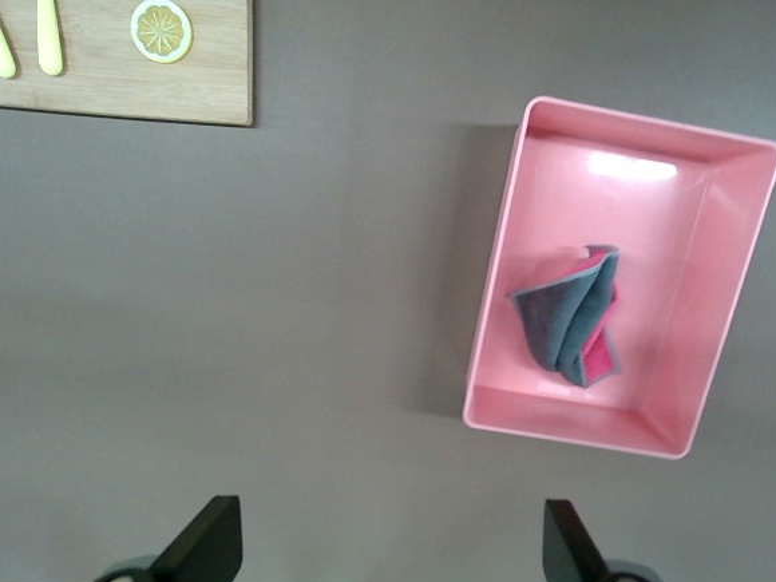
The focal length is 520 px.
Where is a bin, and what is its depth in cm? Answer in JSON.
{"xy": [668, 216], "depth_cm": 57.9}
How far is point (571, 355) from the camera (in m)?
0.57
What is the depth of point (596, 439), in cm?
54.1
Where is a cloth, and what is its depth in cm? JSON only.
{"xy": [567, 316], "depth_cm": 53.5}
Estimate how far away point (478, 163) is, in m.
0.56
